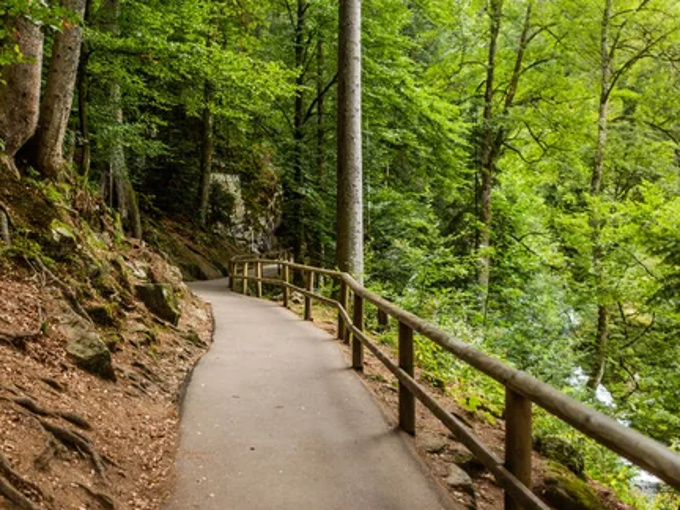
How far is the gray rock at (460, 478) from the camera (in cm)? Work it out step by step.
Edge pixels: (449, 464), (472, 493)
Real span ≈ 28.7 cm
Apparent span = √((472 - 449)² + (493 - 464)²) = 37 px
Focal length ≈ 640 px
Distance from the camera = focal length · real span / apparent span = 640 · 28.7 / 37 = 496.4 cm
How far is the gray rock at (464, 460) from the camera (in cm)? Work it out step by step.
Edge pixels: (449, 444), (485, 471)
Real span ≈ 38.9 cm
Apparent span = √((485 - 449)² + (471 - 444)²) = 45 px
Distance from the camera = focal length · real span / apparent span = 640 · 38.9 / 45 = 553.2 cm
